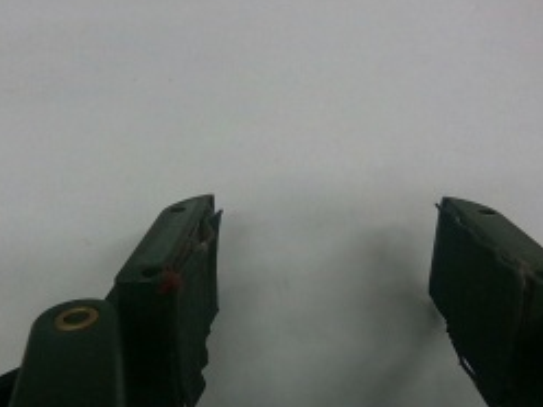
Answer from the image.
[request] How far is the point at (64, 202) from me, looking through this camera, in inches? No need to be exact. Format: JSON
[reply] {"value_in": 5}
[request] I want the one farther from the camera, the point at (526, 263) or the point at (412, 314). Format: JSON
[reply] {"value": "point at (412, 314)"}
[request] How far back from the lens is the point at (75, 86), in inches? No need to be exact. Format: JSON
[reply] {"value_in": 6}
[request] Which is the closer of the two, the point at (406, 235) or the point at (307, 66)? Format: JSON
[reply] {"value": "point at (406, 235)"}
